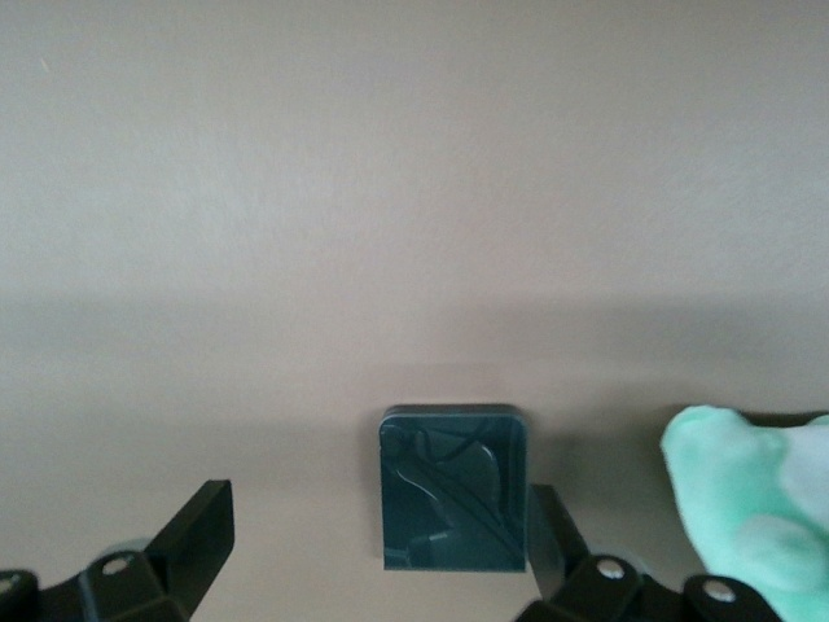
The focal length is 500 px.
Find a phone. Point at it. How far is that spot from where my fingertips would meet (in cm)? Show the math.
Where the fingertips would meet: at (384, 495), depth: about 16.4 cm
Phone: at (454, 485), depth: about 24.3 cm
Forward = object depth - fingertip depth = 24.3 - 16.4 = 7.9 cm
Right of the fingertips: about 2.8 cm
Down from the fingertips: about 2.4 cm
Straight-line distance = sqrt(forward^2 + right^2 + down^2) = sqrt(7.9^2 + 2.8^2 + 2.4^2) = 8.7 cm
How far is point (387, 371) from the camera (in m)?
0.254
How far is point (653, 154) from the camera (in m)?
0.233
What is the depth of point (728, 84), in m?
0.227
